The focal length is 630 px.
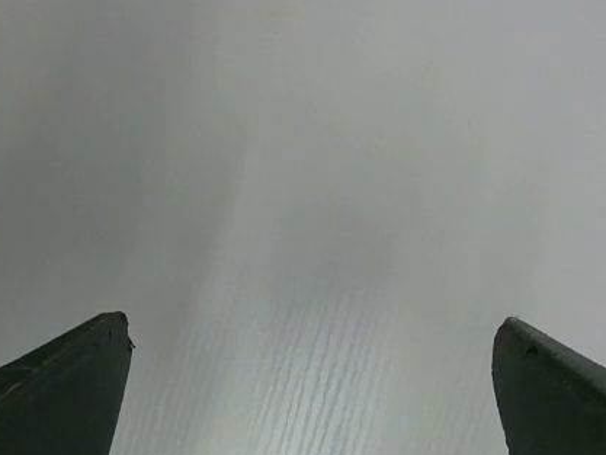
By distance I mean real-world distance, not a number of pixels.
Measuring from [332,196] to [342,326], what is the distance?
5.2cm

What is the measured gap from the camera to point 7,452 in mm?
90

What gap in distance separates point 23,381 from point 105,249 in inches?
4.89

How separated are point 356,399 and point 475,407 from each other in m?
0.057

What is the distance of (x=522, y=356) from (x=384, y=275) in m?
0.130

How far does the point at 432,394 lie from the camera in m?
0.262

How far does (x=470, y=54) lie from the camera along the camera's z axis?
0.274 meters

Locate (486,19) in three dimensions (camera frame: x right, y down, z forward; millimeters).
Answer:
(80, -91, 277)

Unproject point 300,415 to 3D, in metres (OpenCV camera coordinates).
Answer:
(-0.001, 0.073, 0.242)

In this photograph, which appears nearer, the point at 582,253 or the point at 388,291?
the point at 388,291

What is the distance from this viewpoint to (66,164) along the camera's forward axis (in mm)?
218

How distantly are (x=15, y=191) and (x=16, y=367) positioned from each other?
0.119 meters

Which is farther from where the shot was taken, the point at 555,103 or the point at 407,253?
the point at 555,103

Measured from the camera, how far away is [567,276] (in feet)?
0.944

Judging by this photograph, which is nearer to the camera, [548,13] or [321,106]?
[321,106]

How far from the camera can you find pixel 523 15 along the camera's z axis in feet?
0.933

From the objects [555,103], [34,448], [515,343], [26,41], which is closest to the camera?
[34,448]

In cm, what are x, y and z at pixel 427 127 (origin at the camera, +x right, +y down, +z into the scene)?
(5.2, -4.2, 26.6)

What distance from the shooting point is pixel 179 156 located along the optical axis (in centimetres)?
23.1

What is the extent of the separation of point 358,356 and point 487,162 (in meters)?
0.102

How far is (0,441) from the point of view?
8.8 cm

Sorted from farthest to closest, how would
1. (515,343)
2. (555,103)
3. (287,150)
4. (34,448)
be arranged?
(555,103) > (287,150) > (515,343) > (34,448)

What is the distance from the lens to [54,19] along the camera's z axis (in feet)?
0.715
